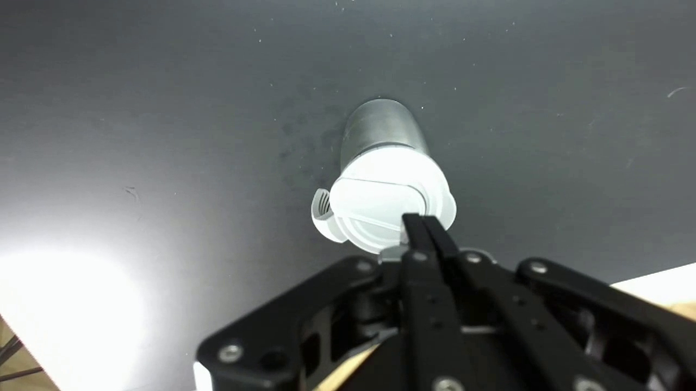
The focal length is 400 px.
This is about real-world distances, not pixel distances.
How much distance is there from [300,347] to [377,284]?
0.111 feet

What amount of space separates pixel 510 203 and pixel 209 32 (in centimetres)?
44.9

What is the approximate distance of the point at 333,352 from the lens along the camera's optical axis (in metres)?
0.12

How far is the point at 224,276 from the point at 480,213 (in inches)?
15.43

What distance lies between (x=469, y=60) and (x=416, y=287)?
1.453 ft

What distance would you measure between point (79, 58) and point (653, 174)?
75.5 cm

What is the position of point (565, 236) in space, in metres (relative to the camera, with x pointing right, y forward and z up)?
(0.306, 0.568, -0.055)

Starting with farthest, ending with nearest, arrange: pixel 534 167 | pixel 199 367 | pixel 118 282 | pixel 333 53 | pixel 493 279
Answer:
pixel 118 282
pixel 534 167
pixel 333 53
pixel 493 279
pixel 199 367

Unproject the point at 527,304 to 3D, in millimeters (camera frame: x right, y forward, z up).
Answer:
(43, 97, -26)

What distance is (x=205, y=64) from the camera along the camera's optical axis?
497 millimetres

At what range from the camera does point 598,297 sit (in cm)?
10.7

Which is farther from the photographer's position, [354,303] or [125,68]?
[125,68]

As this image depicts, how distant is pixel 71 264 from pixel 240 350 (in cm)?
66.9

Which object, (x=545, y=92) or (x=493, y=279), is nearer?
(x=493, y=279)

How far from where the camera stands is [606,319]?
0.10m

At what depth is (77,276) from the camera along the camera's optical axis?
2.040ft

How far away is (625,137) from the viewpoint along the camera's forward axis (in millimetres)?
512

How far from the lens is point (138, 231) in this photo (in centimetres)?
58.8

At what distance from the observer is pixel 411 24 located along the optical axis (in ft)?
1.55

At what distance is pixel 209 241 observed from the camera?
0.59 meters

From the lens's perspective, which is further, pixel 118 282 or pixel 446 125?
pixel 118 282

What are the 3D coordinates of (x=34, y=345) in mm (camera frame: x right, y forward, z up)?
(-535, 676, -251)

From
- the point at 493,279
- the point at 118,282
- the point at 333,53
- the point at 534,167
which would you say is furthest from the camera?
the point at 118,282
